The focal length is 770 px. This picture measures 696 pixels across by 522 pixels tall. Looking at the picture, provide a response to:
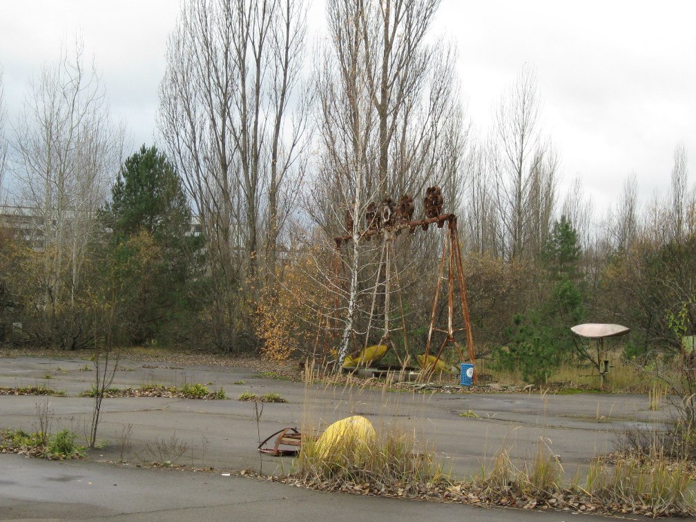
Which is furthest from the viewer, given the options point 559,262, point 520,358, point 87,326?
point 559,262

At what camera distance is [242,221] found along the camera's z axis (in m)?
34.3

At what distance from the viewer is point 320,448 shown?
8086 millimetres

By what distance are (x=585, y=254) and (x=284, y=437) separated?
172 ft

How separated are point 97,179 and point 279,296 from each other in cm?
2223

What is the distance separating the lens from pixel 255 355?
32.8 m

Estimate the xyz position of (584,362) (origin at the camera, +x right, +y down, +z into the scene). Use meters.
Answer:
(7.26, 3.11, 23.83)

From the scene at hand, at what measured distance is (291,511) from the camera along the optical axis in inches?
267

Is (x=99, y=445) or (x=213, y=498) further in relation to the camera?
(x=99, y=445)

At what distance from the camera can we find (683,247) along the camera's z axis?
87.3 feet

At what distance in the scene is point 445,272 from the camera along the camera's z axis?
2901 cm

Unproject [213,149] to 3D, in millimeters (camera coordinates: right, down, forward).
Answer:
(-5839, -4822, 33494)

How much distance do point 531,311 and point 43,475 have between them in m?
16.9

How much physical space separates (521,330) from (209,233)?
16.8 metres

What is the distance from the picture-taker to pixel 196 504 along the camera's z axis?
691 cm

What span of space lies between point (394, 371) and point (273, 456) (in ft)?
40.4

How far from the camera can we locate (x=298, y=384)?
20889mm

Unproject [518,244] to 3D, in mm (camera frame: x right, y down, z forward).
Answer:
(10258, -973, 46583)

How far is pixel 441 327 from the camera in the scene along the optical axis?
24601 millimetres

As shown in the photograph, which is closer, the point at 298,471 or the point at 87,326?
the point at 298,471

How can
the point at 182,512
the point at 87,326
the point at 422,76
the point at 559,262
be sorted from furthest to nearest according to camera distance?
the point at 559,262
the point at 87,326
the point at 422,76
the point at 182,512

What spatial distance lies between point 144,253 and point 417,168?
14269mm

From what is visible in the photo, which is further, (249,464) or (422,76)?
(422,76)
